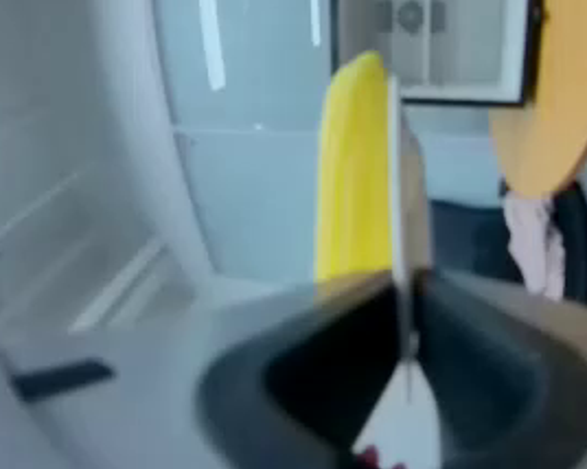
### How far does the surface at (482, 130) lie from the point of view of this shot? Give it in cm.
121.0 cm

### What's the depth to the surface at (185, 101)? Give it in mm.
1692 mm

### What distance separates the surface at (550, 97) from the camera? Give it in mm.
457 mm

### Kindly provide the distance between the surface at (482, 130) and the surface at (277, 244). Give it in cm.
133.6 cm

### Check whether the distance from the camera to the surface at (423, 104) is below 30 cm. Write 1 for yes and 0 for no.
0

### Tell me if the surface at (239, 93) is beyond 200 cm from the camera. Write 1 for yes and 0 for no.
0

